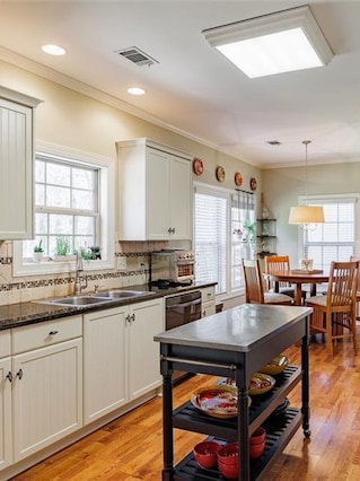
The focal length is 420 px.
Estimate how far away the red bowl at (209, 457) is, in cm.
218.9
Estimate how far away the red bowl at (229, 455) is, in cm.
211.9
